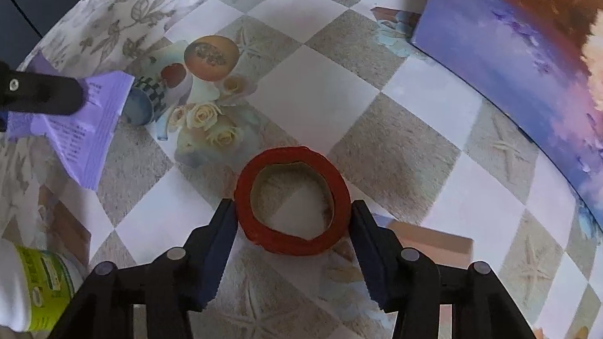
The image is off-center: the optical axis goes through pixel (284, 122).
What would the coordinates of the red tape roll be in the camera's reference frame (x right, y up, z backward), in meters?
(-0.007, -0.047, -0.109)
Please provide the camera-relative position of the purple packet as an (x, y, z) triple in meters, using the convention x right, y up, z backward.
(-0.105, 0.000, -0.097)
